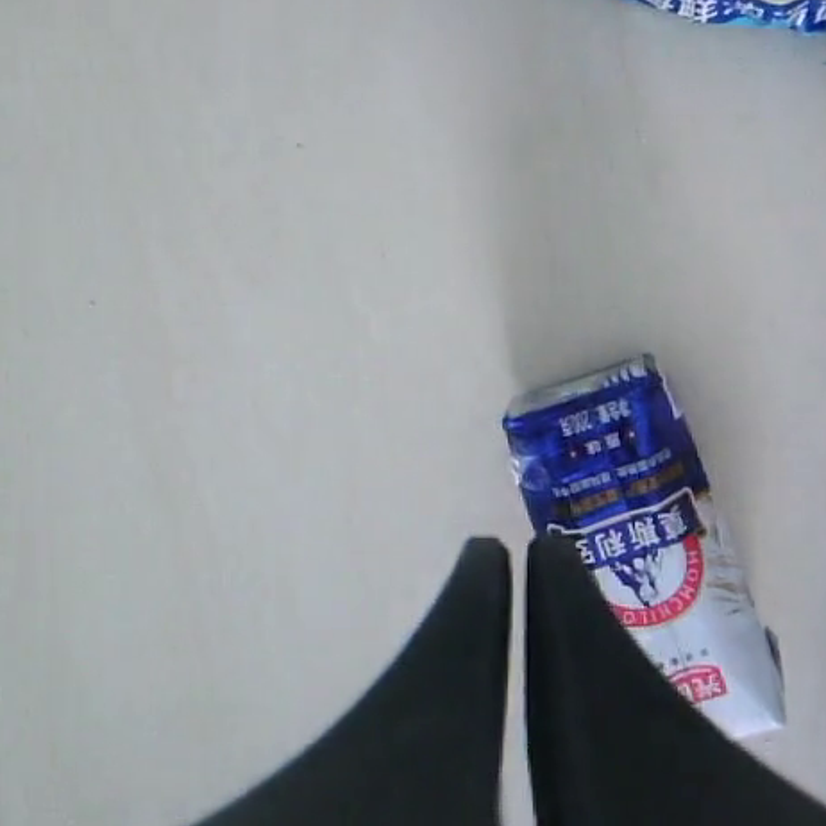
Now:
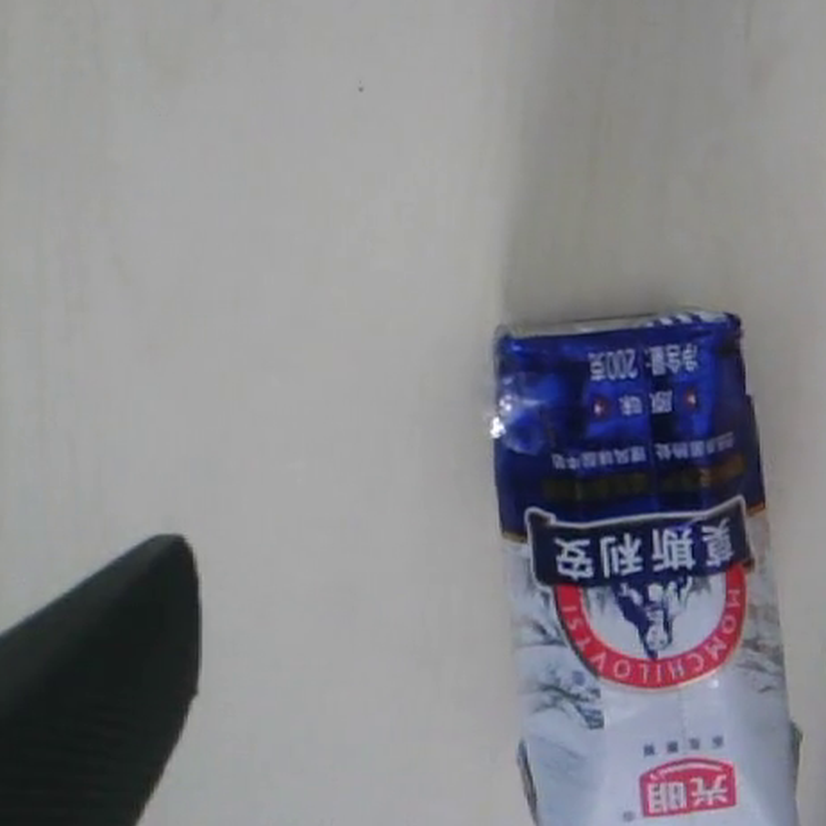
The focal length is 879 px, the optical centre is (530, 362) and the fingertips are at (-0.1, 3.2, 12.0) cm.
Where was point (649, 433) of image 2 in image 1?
[610, 462]
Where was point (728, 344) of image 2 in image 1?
[651, 390]
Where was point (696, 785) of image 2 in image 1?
[697, 684]
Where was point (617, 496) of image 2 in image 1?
[599, 507]
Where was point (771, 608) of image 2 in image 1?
[726, 557]
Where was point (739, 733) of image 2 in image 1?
[718, 644]
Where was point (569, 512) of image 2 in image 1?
[571, 523]
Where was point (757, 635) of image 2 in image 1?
[716, 578]
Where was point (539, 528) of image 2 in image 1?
[557, 536]
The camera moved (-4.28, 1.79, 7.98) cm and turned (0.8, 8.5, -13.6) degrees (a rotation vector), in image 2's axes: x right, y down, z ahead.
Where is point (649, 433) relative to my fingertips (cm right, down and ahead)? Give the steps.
In image 1: (610, 462)
Lens distortion: small
Corrected for the turn = (610, 462) rotated by (-0.8, -8.5, 13.6) degrees = (453, 475)
Disparity in x = 453 − 649 = -196 px
Pixels from centre = 453 − 530 = -77 px
Depth = (focal length × move right − pixels from centre × move ahead) / disparity = (879 × (-4.28) − (-77) × 7.98) / (-196) = (-3762.12 − (-614.46)) / (-196) = -3147.66 / (-196) = 16.1 cm
Right of the camera = (x − centre x) × depth / focal length = (649 − 530) × 16.1 / 879 = 2.2 cm
Down from the camera = (y − centre y) × depth / focal length = (433 − 362) × 16.1 / 879 = 1.3 cm
Offset = (right, down, depth) − fingertips = (2.2, 1.3, 16.1) − (-0.1, 3.2, 12.0) = (2.3, -1.9, 4.1) cm
Would the fingertips close on that exact spot? no
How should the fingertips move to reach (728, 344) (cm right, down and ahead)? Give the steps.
In image 1: (651, 390)
Lens distortion: small
Corrected for the turn = (651, 390) rotated by (-0.8, -8.5, 13.6) degrees = (510, 414)
Disparity in x = 510 − 728 = -218 px
Pixels from centre = 510 − 530 = -20 px
Depth = (focal length × move right − pixels from centre × move ahead) / disparity = (879 × (-4.28) − (-20) × 7.98) / (-218) = (-3762.12 − (-159.6)) / (-218) = -3602.52 / (-218) = 16.5 cm
Right of the camera = (x − centre x) × depth / focal length = (728 − 530) × 16.5 / 879 = 3.7 cm
Down from the camera = (y − centre y) × depth / focal length = (344 − 362) × 16.5 / 879 = -0.3 cm
Offset = (right, down, depth) − fingertips = (3.7, -0.3, 16.5) − (-0.1, 3.2, 12.0) = (3.8, -3.5, 4.5) cm
Would the fingertips close on that exact spot? no
